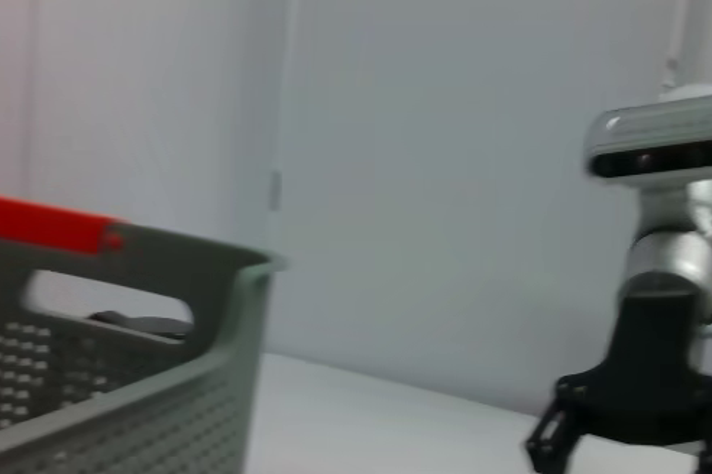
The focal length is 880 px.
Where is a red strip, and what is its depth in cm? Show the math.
Location: (6, 211)
Edges: (12, 240), (18, 200)
Size in pixels = √((18 − 12)² + (240 − 200)²) = 40 px
True size ≈ 2.4 cm
Depth = focal length × true size / size in pixels = 880 × 2.4 / 40 = 52.8 cm
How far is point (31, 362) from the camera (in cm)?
52.6
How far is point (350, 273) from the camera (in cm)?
97.2
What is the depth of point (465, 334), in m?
0.95
